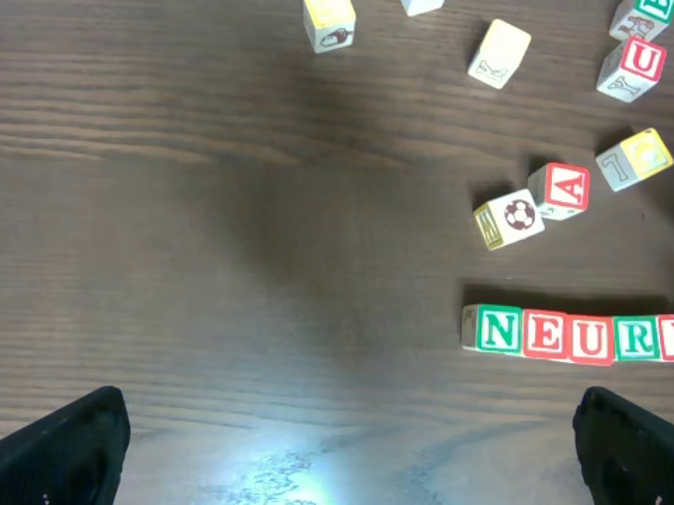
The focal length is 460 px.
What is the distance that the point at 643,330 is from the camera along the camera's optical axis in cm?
28.7

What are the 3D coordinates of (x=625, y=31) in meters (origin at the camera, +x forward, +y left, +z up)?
(0.347, -0.225, 0.172)

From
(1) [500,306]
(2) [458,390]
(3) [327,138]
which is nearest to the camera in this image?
(1) [500,306]

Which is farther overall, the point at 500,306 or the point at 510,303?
the point at 510,303

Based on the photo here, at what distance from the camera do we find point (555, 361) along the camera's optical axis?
311mm

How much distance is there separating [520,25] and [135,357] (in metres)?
0.375

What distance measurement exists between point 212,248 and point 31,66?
18.8 cm

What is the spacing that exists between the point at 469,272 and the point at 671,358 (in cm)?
13.7

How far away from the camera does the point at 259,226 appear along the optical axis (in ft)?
1.041

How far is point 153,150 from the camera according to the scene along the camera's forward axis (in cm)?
32.3

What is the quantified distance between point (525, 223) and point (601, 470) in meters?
0.234

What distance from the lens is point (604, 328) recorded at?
0.936 ft

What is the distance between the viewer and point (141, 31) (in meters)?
0.338

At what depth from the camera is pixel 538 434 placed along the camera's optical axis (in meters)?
0.303

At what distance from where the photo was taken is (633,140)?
12.15 inches

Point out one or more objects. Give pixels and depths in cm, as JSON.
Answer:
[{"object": "picture cube", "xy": [509, 220], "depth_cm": 29.5}]

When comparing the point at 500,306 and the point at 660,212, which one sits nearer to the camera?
the point at 500,306

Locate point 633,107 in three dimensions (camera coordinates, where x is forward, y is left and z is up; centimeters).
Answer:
(34.8, -23.2, 11.3)
